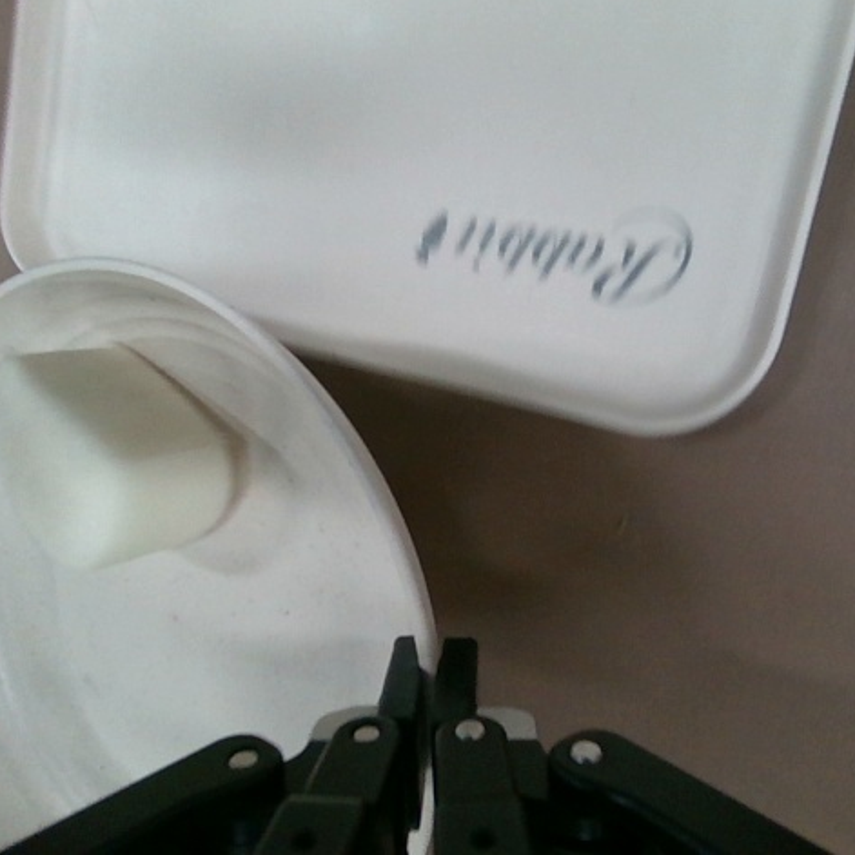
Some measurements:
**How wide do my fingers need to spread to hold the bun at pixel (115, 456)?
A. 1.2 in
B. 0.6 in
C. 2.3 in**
C

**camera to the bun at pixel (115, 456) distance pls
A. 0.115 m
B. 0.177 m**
B

